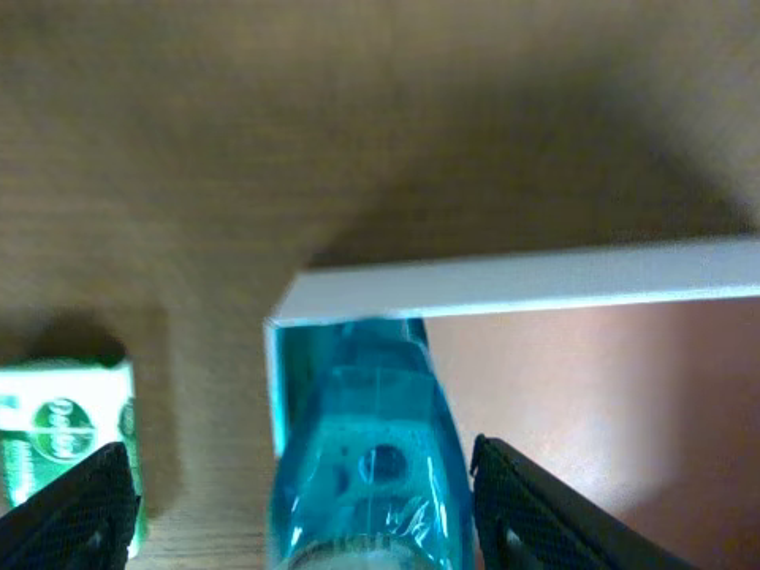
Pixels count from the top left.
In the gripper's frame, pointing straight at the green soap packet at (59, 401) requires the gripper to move down.
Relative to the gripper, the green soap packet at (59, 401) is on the left.
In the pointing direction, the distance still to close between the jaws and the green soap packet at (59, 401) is 3.8 inches.
